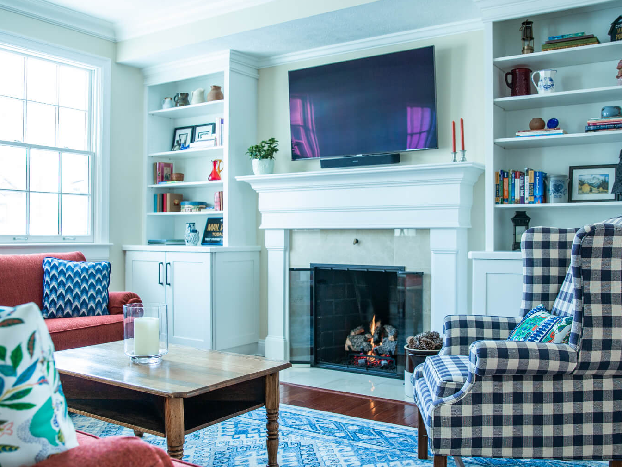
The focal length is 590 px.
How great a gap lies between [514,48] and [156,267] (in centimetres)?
315

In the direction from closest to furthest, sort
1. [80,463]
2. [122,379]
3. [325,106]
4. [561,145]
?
1. [80,463]
2. [122,379]
3. [561,145]
4. [325,106]

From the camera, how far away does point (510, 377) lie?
1.89 metres

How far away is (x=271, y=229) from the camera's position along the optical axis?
15.0ft

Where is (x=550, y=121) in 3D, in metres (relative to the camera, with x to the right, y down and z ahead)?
(1.42, -0.66, 3.40)

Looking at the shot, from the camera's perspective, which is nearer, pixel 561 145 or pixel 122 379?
pixel 122 379

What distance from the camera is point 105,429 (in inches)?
118

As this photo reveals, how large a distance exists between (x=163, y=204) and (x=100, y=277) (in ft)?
4.27

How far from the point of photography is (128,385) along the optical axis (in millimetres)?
2012

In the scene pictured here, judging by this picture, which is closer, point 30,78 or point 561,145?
point 561,145

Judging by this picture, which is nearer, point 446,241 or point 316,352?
point 446,241

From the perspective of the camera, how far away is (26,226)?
176 inches

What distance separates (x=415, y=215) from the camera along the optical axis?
3824mm

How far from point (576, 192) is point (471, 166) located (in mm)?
628

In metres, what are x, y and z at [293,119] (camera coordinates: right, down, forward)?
(-0.13, -0.88, 4.52)

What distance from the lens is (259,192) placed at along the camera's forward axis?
457 cm

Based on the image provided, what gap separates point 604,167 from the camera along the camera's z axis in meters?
3.33

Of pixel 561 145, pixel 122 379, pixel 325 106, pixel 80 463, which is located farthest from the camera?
pixel 325 106

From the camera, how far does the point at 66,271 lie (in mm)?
3920

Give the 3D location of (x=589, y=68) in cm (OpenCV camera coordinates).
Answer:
(167, -98, 342)

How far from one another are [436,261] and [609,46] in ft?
5.22

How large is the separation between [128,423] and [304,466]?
79 cm

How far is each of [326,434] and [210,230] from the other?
2.47 meters
